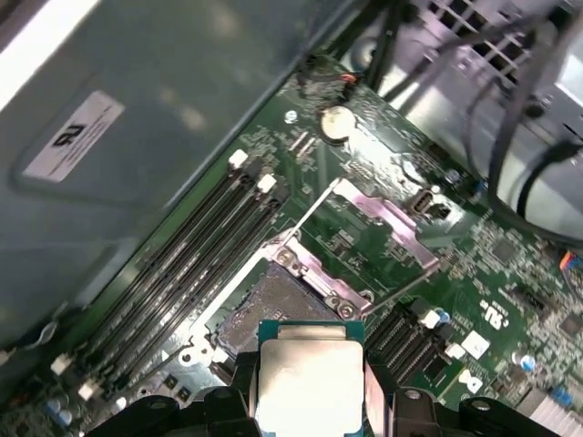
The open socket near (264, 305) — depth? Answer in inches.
8.1 inches.
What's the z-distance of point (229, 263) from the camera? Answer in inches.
8.2 inches.
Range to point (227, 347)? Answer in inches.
8.1 inches.
